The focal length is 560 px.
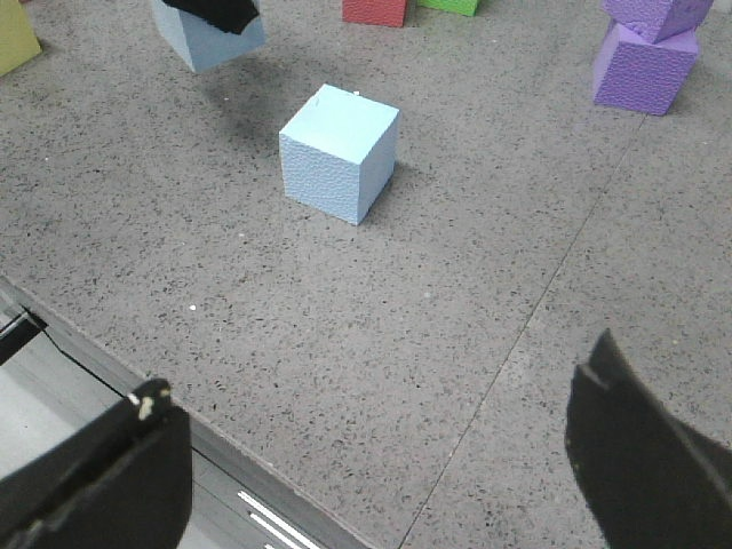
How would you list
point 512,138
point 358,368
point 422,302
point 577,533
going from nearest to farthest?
point 577,533 → point 358,368 → point 422,302 → point 512,138

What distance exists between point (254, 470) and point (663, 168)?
375 mm

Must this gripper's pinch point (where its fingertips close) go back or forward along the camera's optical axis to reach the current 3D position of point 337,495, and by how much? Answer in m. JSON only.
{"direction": "forward", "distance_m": 0.172}

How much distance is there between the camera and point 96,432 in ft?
0.296

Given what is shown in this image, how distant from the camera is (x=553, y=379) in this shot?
33.2 centimetres

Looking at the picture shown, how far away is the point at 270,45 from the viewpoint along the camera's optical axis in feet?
1.725

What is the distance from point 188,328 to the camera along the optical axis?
34.3 cm

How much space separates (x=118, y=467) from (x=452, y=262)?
1.017ft

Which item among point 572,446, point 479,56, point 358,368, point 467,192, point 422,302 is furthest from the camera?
point 479,56

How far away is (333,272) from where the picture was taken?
1.221 ft

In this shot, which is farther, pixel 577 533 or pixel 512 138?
pixel 512 138

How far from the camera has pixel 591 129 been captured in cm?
47.0

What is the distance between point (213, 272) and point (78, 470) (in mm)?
295

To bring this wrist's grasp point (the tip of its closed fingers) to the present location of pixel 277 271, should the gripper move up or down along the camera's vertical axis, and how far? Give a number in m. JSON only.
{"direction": "up", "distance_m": 0.025}

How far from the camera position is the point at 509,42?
0.543 m

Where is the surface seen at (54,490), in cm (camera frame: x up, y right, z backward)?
(-3.0, -4.1, -7.5)

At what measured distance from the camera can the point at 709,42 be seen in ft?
1.824

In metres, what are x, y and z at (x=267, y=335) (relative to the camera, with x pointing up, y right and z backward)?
(-0.045, -0.058, -0.342)

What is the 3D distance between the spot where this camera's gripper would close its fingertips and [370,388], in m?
0.211

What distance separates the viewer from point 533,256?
1.268ft

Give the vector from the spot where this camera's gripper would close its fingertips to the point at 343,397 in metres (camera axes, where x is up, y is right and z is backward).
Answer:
(-0.045, -0.014, -0.203)

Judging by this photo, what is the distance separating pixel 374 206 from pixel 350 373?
0.438 feet

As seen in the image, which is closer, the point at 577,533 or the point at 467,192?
the point at 577,533

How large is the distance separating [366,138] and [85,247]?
200 millimetres

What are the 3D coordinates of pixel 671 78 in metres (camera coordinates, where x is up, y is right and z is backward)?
(0.147, 0.248, -0.456)

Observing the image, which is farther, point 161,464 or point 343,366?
point 343,366

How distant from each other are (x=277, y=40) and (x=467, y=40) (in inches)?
7.11
